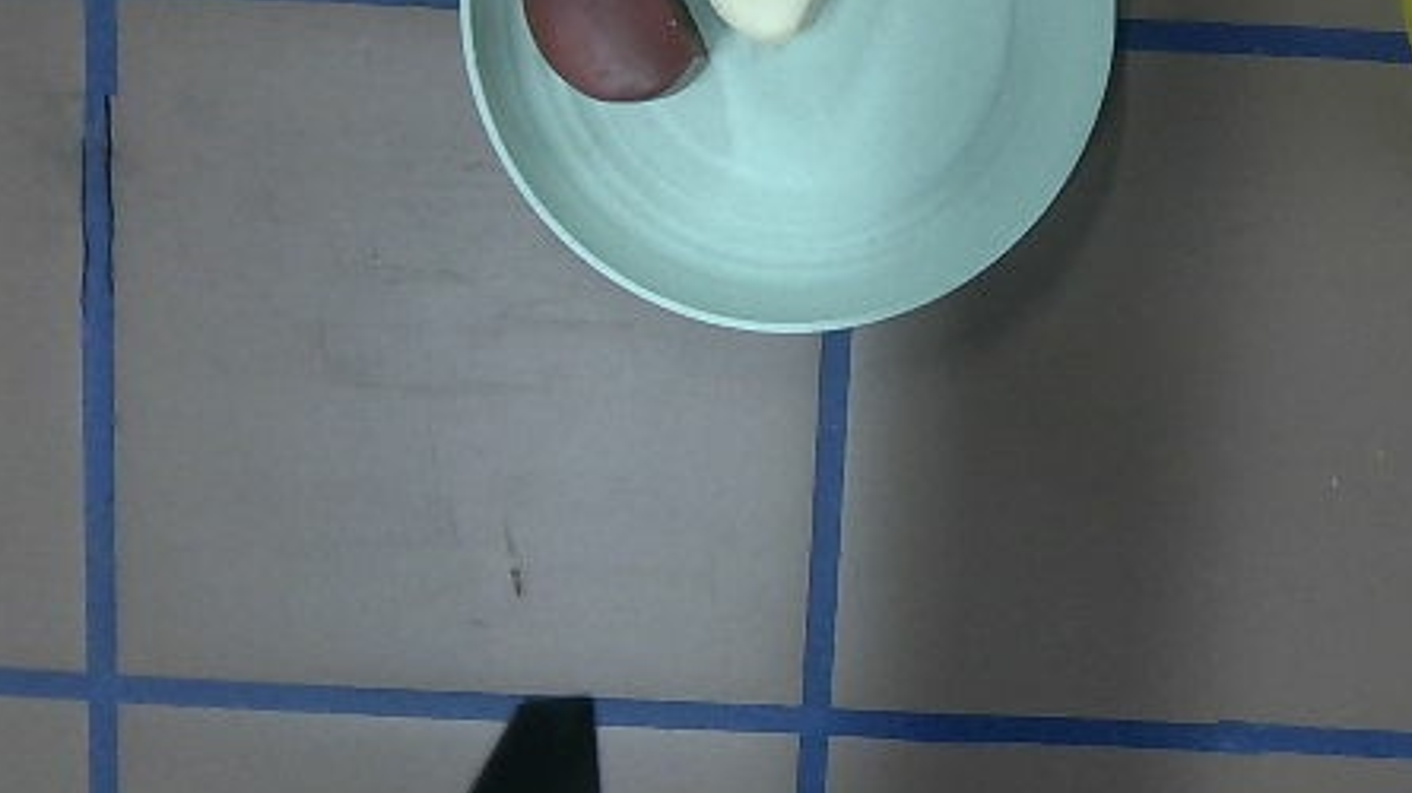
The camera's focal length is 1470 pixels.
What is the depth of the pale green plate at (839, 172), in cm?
44.7
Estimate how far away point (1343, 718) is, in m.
0.504
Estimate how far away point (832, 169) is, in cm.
47.6
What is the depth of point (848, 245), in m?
0.475
